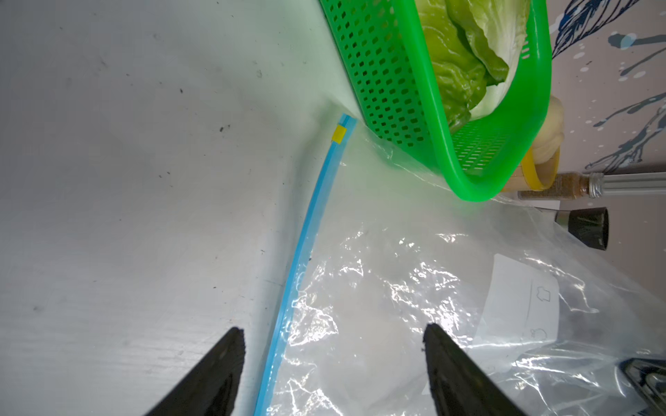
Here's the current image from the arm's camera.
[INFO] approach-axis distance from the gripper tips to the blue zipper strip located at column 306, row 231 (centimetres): 10.5
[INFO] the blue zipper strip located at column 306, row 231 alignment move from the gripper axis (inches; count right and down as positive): -0.9, 0.8
